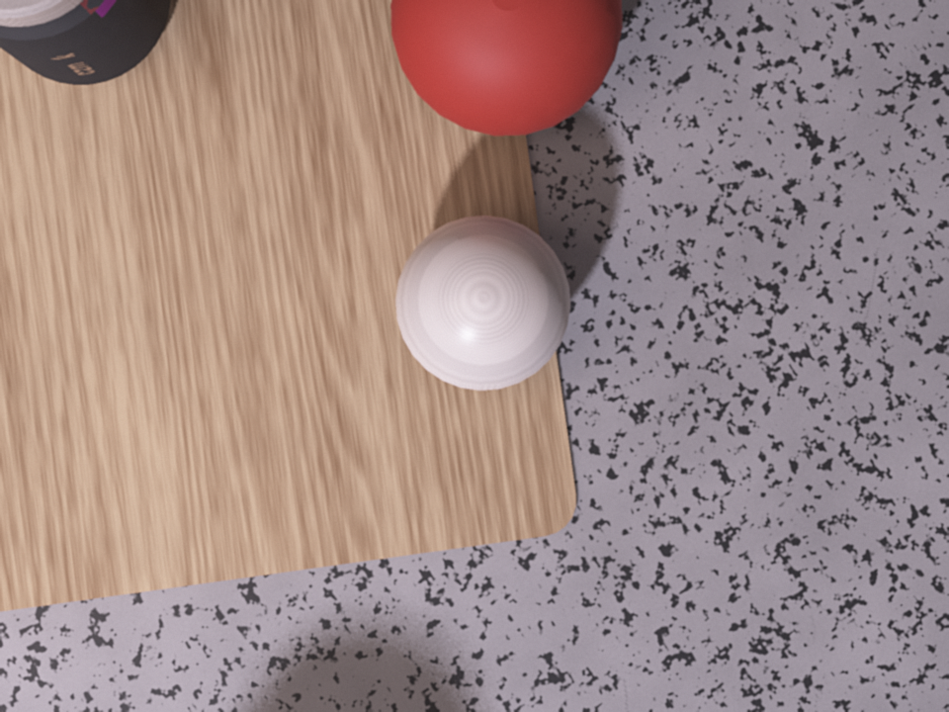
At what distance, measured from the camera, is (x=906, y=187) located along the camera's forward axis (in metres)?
0.571

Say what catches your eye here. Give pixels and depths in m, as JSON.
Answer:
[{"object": "ball", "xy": [482, 303], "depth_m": 0.512}]

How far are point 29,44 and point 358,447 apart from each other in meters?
0.171

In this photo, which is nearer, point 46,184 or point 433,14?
point 433,14

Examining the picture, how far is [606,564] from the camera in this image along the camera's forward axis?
0.569m

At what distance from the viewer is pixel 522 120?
52.3cm

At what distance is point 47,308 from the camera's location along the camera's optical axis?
0.569 m

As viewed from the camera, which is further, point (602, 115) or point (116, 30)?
point (602, 115)

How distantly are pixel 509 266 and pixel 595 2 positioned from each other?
0.085 metres

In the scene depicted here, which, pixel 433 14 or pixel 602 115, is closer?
pixel 433 14

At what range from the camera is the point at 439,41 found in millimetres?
509

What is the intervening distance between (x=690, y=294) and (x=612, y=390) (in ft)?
0.140

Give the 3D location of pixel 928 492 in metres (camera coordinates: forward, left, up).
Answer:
(0.569, -0.156, -0.047)

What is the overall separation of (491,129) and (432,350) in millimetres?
73

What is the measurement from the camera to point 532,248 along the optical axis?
0.523m

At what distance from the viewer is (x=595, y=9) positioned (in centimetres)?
51.2

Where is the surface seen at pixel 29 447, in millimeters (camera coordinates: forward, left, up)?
(568, 152, -31)

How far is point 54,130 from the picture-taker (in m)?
0.571
